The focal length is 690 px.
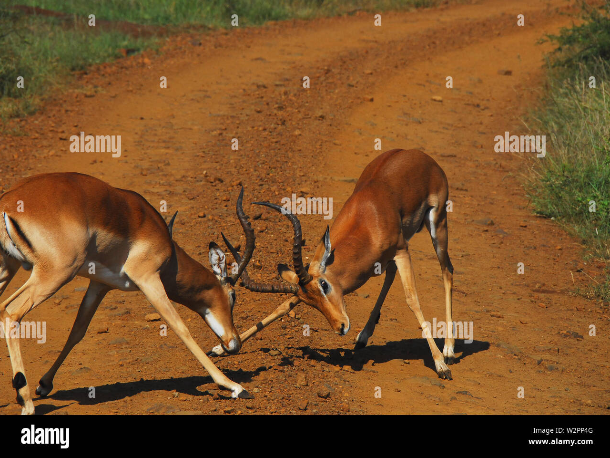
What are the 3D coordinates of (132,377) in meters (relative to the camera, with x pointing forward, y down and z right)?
(6.08, 1.30, -1.51)

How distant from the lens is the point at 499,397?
6.01 metres

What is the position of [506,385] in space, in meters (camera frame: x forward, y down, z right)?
(6.30, 1.42, 1.83)

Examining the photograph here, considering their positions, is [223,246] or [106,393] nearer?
[106,393]

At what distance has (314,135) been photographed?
40.8 ft

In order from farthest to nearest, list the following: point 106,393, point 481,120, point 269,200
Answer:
point 481,120
point 269,200
point 106,393

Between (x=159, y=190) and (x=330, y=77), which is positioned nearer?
(x=159, y=190)

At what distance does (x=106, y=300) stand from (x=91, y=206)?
8.36 ft

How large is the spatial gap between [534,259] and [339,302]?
14.3ft

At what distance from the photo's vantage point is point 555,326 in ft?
25.1

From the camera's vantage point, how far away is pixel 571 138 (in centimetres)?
1110

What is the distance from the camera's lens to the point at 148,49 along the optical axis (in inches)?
628

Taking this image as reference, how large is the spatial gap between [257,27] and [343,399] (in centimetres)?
1461

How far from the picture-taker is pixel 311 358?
6406mm

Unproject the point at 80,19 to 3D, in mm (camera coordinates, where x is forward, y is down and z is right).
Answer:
(16749, -5036, -5404)

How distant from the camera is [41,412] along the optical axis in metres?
5.28

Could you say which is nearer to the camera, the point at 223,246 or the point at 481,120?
the point at 223,246

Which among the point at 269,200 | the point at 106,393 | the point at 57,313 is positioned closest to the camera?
the point at 106,393

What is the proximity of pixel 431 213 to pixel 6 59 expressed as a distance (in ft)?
31.5

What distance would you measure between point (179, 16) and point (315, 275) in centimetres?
1410

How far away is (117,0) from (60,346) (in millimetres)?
14132

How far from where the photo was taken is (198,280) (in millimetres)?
6030

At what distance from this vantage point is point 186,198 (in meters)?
9.79
